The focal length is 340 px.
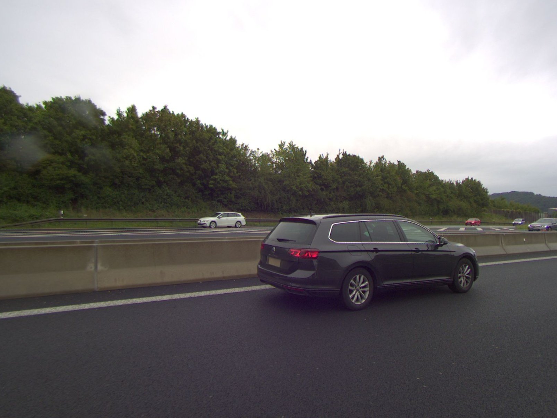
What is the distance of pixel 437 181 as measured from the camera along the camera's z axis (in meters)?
77.9

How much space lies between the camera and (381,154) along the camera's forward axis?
71.1 metres

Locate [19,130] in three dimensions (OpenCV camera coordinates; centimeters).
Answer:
(-2475, -722, 3211)

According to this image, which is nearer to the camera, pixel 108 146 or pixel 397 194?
pixel 108 146

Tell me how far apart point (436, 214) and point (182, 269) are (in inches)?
3062

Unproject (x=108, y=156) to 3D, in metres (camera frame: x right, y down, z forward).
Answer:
(-16.93, -5.00, 33.64)

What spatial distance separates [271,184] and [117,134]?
2041 cm

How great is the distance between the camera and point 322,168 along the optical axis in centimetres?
5540

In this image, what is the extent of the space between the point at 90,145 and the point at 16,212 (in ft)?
32.8

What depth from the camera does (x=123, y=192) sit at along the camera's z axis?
34.5 m

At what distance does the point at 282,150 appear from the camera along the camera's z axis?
4974 centimetres

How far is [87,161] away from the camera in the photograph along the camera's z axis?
34.7 meters

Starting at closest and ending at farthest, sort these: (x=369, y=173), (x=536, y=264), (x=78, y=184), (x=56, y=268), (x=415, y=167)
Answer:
(x=56, y=268) → (x=536, y=264) → (x=78, y=184) → (x=369, y=173) → (x=415, y=167)

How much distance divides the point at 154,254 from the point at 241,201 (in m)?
36.7

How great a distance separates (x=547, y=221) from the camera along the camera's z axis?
3770cm

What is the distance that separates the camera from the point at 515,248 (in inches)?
552

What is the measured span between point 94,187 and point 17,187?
6180 mm

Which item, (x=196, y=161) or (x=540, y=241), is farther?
(x=196, y=161)

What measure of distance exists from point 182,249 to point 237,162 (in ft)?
137

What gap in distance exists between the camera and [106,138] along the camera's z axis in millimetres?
36243

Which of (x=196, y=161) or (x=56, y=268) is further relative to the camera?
(x=196, y=161)

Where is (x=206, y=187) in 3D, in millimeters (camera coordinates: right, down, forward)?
(-8938, -2531, 42439)

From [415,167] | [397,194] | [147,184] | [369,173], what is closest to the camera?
[147,184]
